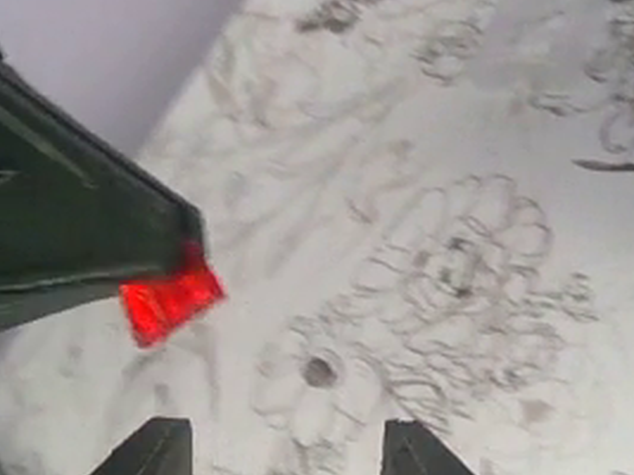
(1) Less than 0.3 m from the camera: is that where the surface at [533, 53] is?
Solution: No.
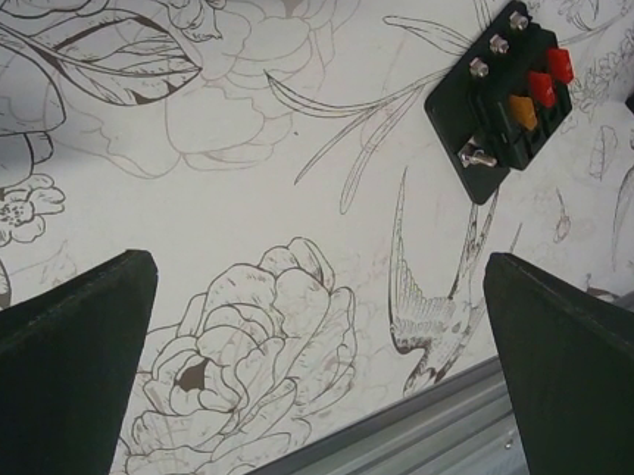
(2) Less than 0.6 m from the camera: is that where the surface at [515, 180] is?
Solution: Yes.
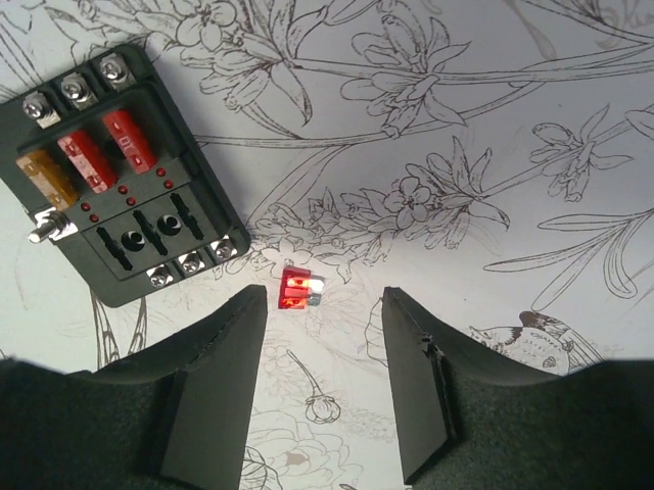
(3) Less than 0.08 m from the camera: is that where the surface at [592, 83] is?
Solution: No.
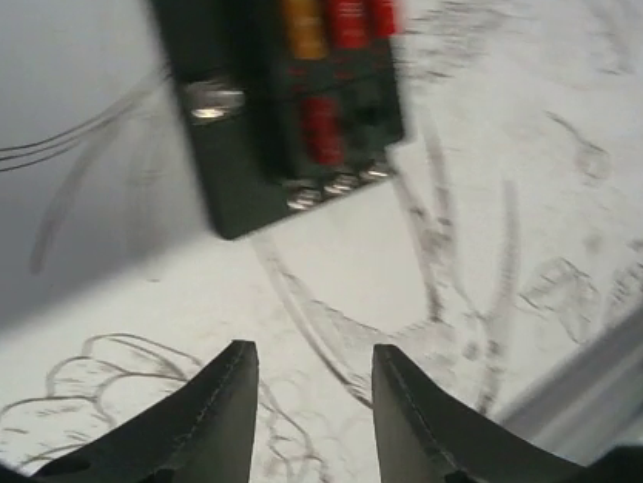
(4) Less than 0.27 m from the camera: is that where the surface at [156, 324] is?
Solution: Yes.
